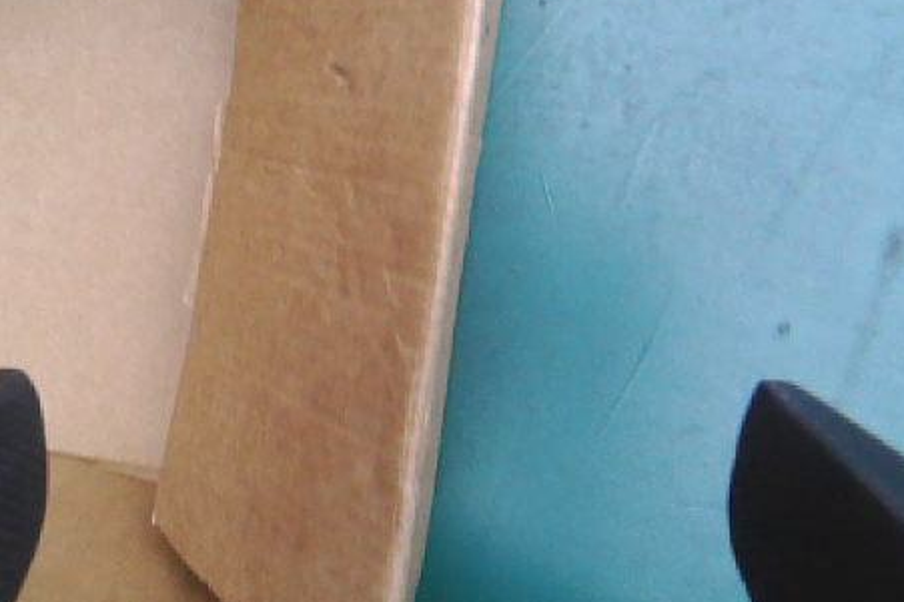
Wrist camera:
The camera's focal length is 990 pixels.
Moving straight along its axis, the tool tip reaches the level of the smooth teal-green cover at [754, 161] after 16.2 centimetres.
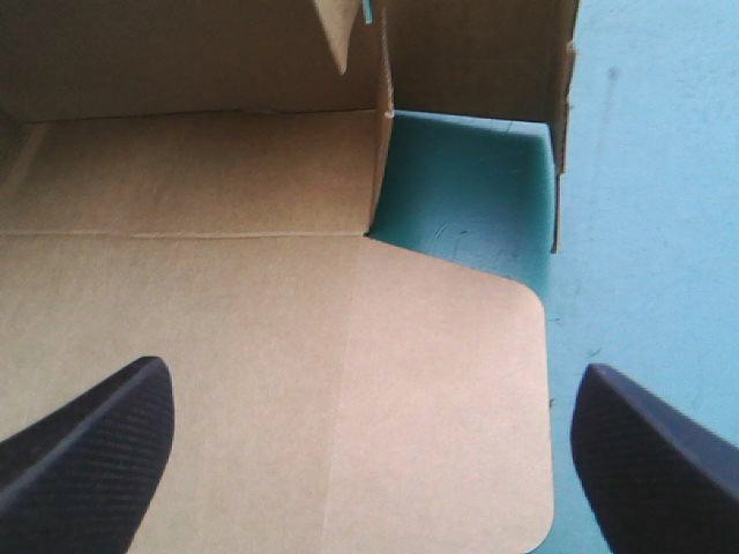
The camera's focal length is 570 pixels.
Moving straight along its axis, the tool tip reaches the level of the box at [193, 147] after 27.5 centimetres.
